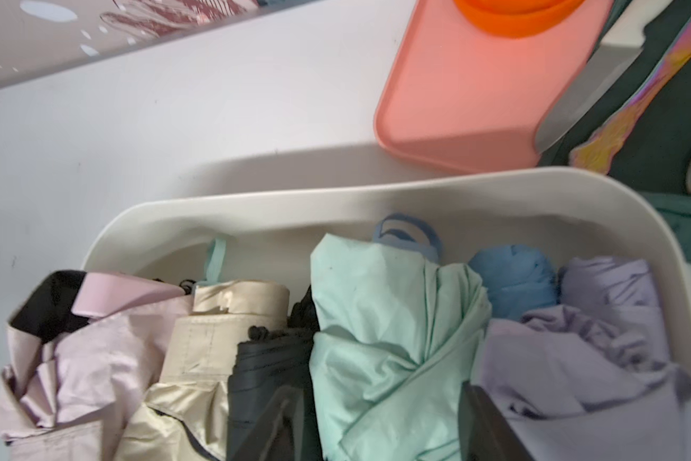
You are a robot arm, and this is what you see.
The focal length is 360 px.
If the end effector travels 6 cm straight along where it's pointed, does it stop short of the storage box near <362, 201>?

yes

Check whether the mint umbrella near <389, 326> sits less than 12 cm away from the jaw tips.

yes

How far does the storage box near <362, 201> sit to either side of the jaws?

1 cm left

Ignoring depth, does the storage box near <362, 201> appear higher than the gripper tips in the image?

yes

